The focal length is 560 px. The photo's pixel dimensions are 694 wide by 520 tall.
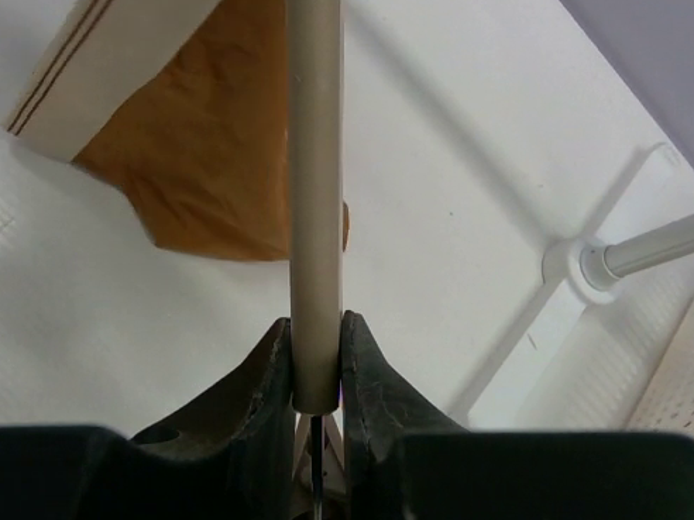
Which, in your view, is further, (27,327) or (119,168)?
(119,168)

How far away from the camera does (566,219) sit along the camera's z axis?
0.460 m

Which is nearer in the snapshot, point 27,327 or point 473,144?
point 27,327

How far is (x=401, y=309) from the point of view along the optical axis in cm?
36.4

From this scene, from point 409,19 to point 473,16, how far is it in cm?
7.1

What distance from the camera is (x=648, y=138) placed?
54.7cm

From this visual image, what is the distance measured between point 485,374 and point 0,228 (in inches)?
11.72

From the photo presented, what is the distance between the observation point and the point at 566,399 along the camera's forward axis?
16.08 inches

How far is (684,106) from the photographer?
0.550 meters

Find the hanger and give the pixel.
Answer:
(313, 126)

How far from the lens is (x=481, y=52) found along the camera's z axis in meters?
0.467

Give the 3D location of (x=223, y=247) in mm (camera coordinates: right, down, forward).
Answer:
(-69, -7, 311)

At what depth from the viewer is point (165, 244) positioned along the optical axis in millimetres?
303

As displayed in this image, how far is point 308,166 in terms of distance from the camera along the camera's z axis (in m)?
0.107

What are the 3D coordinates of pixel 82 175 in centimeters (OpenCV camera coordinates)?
(-14.1, -4.5, 29.4)

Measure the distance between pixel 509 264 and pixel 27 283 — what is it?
0.316 m

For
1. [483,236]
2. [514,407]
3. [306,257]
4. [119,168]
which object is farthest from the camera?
[483,236]

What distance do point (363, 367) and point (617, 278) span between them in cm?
35.7
